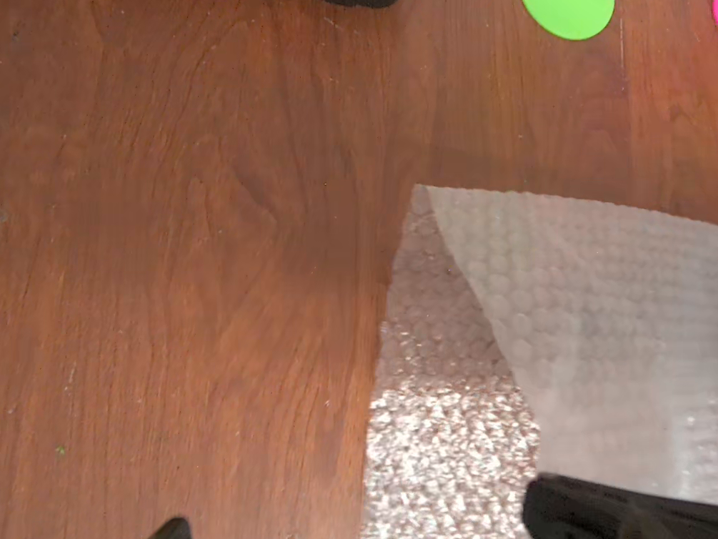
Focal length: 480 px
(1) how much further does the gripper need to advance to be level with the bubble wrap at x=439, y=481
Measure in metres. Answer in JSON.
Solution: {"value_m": 0.116}
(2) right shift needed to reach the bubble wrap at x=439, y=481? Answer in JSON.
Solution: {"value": true}
